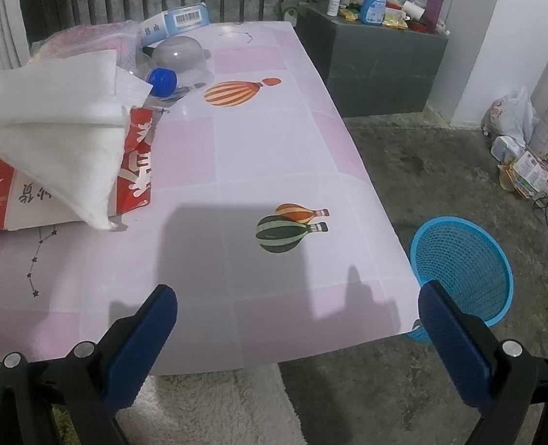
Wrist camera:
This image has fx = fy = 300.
sensor-to-spot at (115, 124) distance (cm) ... 17.3
the spot at (164, 155) z distance from camera (cm) ... 24.7
measured depth of the spot at (403, 313) (cm) ... 16.9
